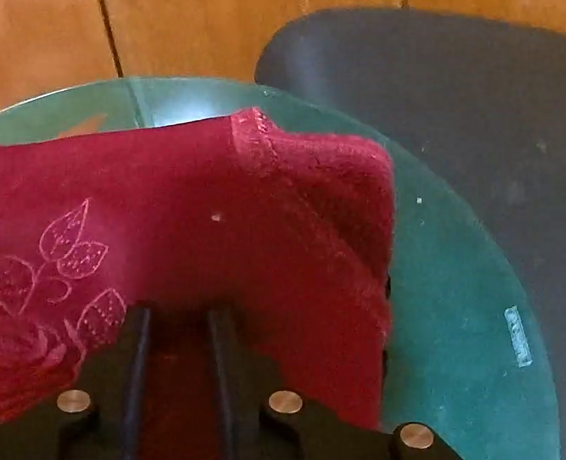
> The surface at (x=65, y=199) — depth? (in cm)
I'd estimate 13.9 cm.
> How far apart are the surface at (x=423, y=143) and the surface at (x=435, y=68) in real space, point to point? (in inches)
Roughly 3.9 in in a straight line.
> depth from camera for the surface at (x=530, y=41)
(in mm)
It's roughly 380 mm from the lens.
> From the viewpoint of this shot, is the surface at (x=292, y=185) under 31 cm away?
Yes
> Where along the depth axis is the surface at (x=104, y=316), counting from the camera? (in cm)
It's 12.2 cm away.
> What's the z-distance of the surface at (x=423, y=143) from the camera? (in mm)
About 273 mm.
